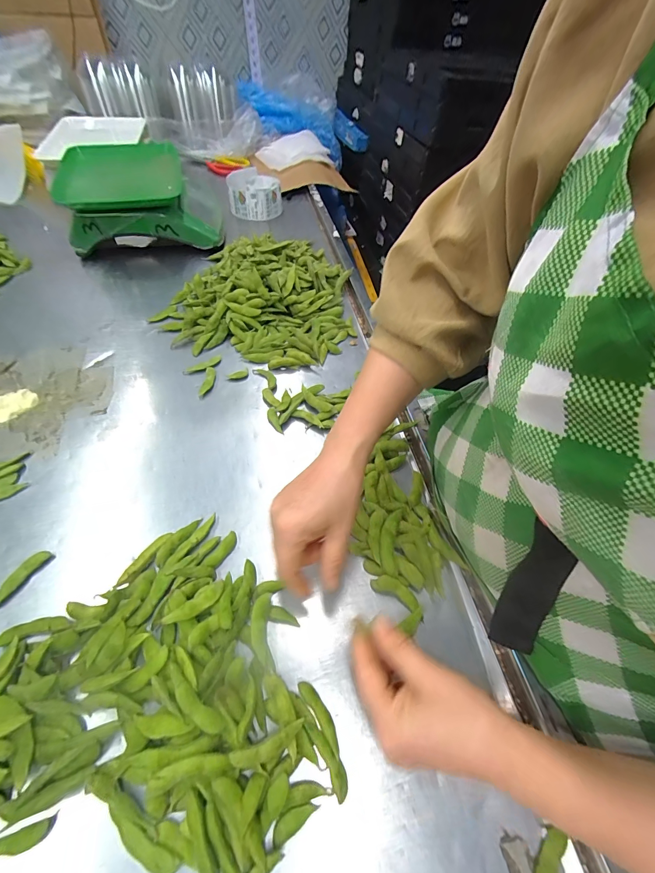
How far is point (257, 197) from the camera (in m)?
0.82
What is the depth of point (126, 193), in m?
0.68
